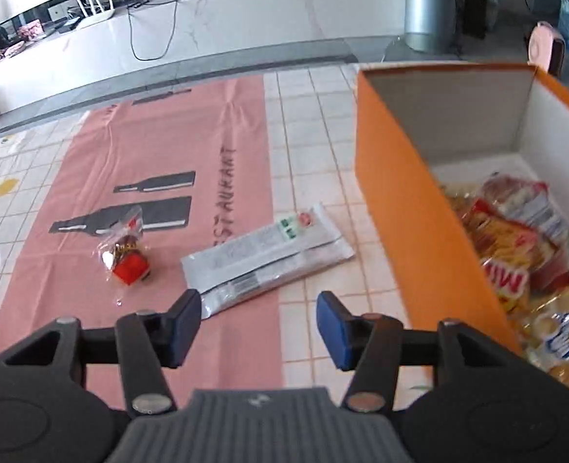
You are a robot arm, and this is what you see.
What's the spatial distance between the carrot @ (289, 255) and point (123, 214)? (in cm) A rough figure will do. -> The camera can't see the carrot from here.
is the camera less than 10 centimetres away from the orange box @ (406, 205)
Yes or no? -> no
